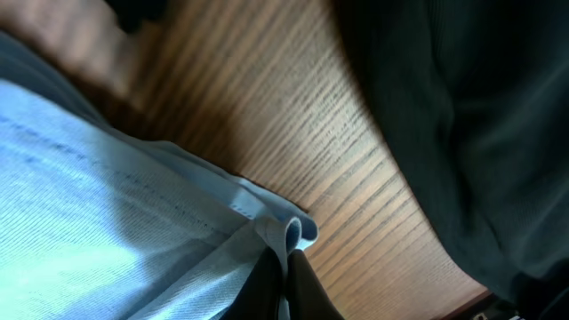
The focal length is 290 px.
Question: How far back from the lens is the spot at pixel <526, 35>?
Answer: 0.099 metres or so.

Question: Compared with the spot at pixel <517, 253>, is the spot at pixel <223, 263> closer to the camera?
Answer: Yes

Question: Which is nearest the camera out of the spot at pixel <162, 218> and the spot at pixel <292, 286>?
Answer: Going with the spot at pixel <292, 286>.

Question: Distance of the spot at pixel <102, 276> from camera < 0.2 metres?
Answer: Yes

Question: I'm wondering how far the spot at pixel <162, 218> is from the spot at pixel <223, 263>.
Answer: About 0.033 metres, straight-line.

Question: what is distance of the spot at pixel <492, 196> to the camera
Answer: Somewhere near 0.140 metres.

Question: What distance separates the spot at pixel <526, 35> from the spot at pixel <102, 276>?
Answer: It comes to 0.193 metres.

Question: Estimate the real-world distance between the spot at pixel <492, 196> and the spot at pixel <517, 253>.
Answer: Straight line: 0.060 metres.

